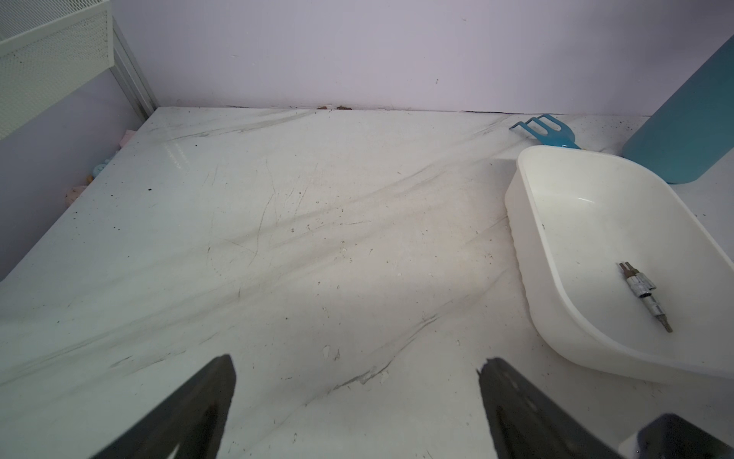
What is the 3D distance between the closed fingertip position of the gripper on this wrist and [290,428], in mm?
155

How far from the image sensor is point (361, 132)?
0.456 meters

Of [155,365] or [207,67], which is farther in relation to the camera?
[207,67]

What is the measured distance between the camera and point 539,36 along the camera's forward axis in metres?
0.416

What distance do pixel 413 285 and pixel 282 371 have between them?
14.8 cm

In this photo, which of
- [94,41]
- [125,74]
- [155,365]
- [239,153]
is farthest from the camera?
[125,74]

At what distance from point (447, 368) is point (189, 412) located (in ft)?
0.704

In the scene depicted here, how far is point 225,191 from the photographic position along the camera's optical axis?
36.0 cm

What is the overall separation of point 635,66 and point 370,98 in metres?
0.468

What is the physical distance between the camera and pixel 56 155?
1.169 ft

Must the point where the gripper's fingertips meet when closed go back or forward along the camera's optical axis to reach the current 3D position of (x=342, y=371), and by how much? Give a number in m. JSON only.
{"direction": "forward", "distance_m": 0.132}

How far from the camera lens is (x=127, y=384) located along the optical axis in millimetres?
217

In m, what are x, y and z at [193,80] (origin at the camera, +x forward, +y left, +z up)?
(0.472, 0.306, 0.248)

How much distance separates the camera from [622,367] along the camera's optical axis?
0.655 feet

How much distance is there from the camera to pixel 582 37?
0.418 metres

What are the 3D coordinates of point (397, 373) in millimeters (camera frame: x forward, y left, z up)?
(227, -32, -122)

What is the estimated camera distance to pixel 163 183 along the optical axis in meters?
0.367

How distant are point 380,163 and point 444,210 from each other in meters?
0.123

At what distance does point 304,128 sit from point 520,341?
16.67 inches

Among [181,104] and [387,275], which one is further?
[181,104]

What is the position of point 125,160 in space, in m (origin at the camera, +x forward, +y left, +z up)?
(0.396, 0.362, 0.094)

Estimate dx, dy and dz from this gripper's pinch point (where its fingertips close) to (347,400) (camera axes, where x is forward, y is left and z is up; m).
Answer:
(0.119, 0.012, -0.085)

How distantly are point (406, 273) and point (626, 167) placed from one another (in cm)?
30.2

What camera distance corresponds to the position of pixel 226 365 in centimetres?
9.0

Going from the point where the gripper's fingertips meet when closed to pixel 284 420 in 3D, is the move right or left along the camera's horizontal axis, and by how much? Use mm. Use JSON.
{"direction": "left", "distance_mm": 61}

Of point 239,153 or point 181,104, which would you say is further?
point 181,104

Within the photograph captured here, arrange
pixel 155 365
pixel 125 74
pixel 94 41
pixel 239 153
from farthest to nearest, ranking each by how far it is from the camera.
pixel 125 74 > pixel 239 153 > pixel 94 41 > pixel 155 365
